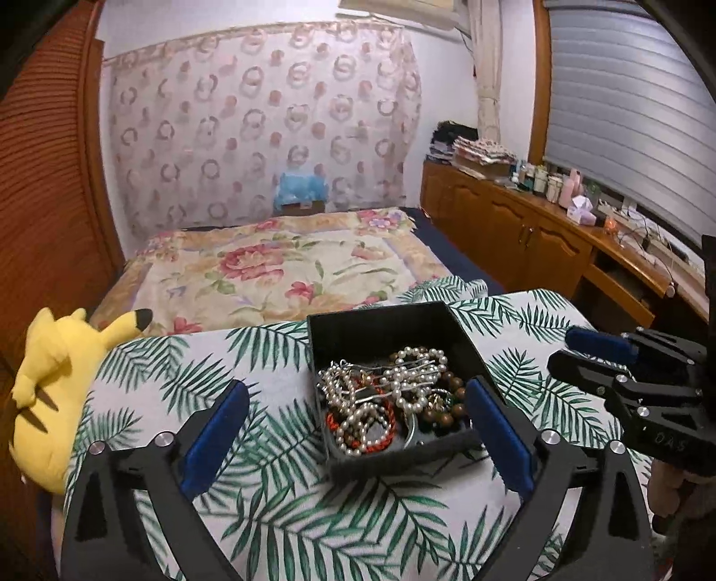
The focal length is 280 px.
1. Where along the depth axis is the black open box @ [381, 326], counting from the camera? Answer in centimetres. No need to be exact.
25 cm
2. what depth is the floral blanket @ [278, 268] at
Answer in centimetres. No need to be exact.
95 cm
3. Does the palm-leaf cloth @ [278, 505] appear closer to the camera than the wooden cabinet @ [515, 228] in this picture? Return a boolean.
true
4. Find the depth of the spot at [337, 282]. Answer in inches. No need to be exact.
35 in
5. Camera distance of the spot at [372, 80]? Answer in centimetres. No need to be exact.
148 cm
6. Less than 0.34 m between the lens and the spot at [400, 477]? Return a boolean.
true
